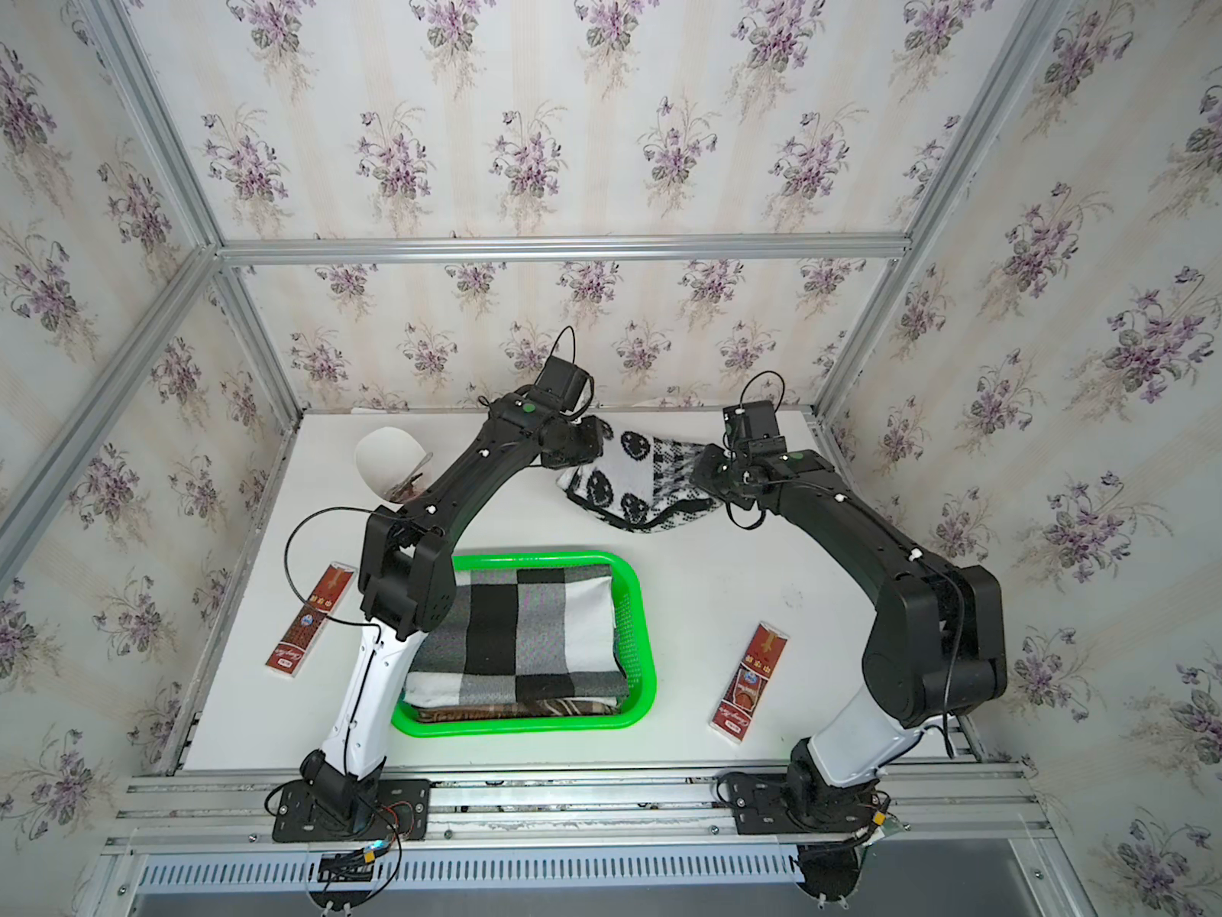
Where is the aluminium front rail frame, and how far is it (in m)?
(956, 827), 0.743 m
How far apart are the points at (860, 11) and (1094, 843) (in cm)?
109.7
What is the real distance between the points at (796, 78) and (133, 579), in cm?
119.4
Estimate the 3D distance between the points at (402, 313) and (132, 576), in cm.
62.4
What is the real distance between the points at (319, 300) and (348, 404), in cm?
26.1
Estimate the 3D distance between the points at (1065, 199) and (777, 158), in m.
0.374
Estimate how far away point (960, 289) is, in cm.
89.3
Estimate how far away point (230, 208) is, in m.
0.924
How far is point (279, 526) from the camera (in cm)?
105.7
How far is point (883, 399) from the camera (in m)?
1.081
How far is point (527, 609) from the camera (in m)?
0.877
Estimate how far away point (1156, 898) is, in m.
0.618
